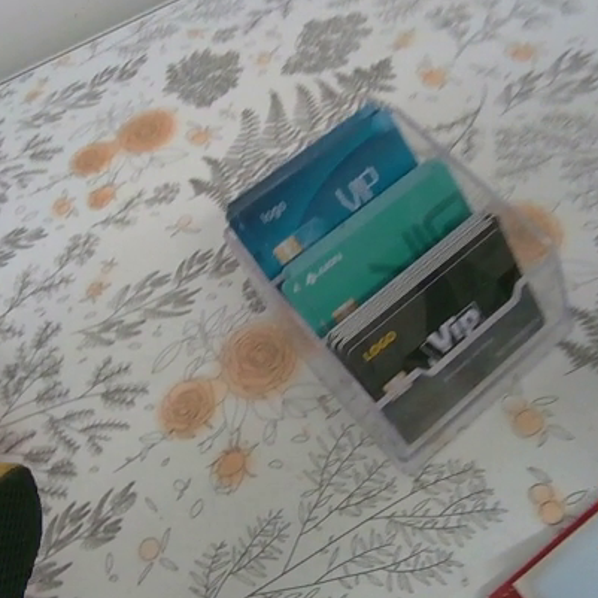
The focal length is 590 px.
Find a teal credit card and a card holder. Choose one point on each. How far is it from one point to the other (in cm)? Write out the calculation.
Teal credit card: pixel (400, 225), depth ≈ 25.5 cm
Card holder: pixel (413, 419), depth ≈ 24.6 cm
Offset in the image plane ≈ 8.2 cm
Depth offset = 25.5 − 24.6 = 0.9 cm
Distance = √(offset in the image plane² + depth offset²) = √(8.2² + 0.9²) = 8.2 cm
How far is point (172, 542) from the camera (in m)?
0.26
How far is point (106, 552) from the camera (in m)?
0.26
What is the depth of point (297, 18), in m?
0.43
